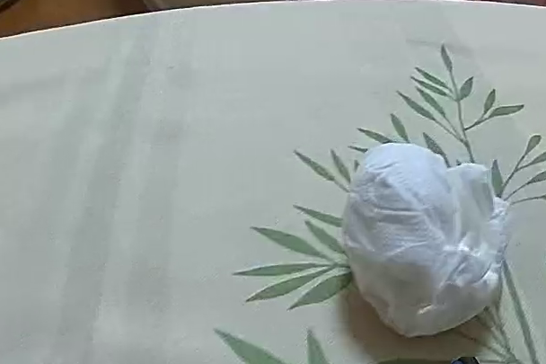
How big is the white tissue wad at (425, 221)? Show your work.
Physical size ≈ 4.8 cm
Edges: (409, 335), (435, 153)
Size in pixels = √((435 - 409)² + (335 - 153)²) = 184 px
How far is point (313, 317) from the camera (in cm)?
15.4
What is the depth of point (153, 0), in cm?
163.2
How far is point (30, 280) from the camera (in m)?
0.168
